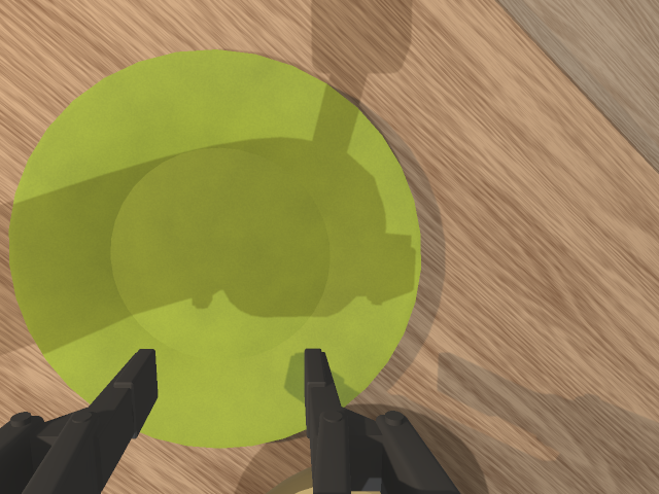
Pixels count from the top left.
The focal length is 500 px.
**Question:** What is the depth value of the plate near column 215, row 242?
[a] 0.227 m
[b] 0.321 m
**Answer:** a

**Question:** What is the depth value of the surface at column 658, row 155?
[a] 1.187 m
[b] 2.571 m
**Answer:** a

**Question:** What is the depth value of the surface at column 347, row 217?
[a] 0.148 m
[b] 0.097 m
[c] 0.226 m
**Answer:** c

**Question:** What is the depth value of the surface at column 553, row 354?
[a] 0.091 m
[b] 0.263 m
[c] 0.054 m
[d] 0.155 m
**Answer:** b

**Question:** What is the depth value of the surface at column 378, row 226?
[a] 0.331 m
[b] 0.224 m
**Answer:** b

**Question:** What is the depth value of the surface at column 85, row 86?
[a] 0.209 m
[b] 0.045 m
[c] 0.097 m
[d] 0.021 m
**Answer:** a

